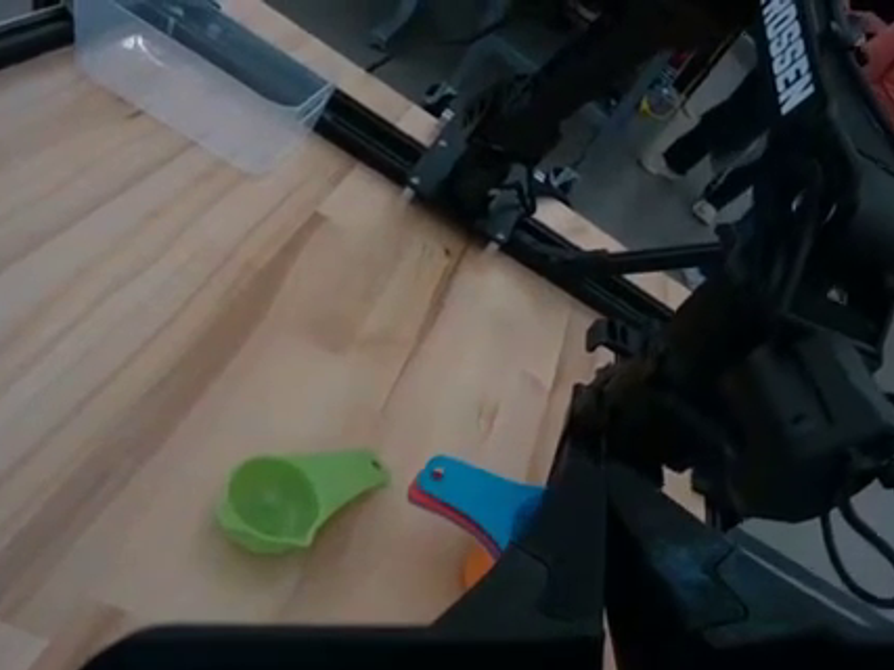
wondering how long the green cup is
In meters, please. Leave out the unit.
0.087

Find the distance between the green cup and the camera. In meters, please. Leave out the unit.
0.429

